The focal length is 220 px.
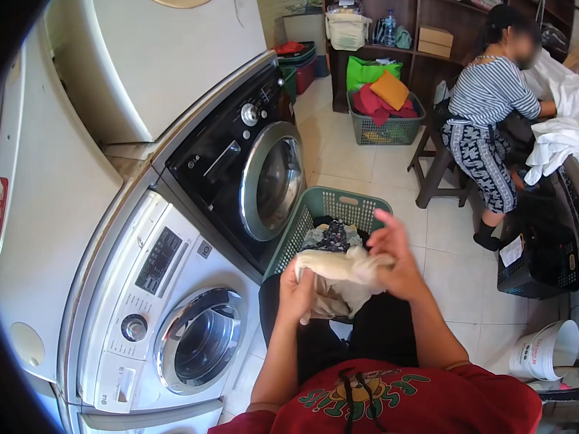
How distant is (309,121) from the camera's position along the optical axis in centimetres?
191.4

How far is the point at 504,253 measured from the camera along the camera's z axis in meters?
0.74

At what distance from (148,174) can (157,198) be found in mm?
65

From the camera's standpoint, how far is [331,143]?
171.2cm

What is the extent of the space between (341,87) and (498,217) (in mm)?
1799

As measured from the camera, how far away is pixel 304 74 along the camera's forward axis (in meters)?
2.08

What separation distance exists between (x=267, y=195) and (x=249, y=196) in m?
0.37

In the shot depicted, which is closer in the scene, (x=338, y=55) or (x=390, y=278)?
(x=390, y=278)

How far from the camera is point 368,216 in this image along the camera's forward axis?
1.04 metres

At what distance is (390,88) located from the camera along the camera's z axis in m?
1.21

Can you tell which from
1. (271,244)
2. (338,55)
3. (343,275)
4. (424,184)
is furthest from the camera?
(338,55)

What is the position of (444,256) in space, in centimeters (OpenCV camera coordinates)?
(84.7, 23.1, 100.4)

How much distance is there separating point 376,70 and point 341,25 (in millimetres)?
478

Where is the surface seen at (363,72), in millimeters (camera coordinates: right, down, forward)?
(553, -1157, 1438)

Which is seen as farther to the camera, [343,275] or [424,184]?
[424,184]

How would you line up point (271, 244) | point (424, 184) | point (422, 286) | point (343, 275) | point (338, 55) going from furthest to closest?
1. point (338, 55)
2. point (424, 184)
3. point (271, 244)
4. point (343, 275)
5. point (422, 286)

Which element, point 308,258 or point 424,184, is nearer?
point 308,258

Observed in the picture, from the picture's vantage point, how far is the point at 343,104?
183.0 cm

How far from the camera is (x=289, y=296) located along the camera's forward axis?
0.34 meters

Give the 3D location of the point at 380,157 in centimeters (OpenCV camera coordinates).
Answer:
(66.4, -44.1, 150.4)

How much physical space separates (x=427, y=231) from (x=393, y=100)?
2.950 ft

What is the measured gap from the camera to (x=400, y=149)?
58.91 inches

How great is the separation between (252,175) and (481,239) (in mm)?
1222
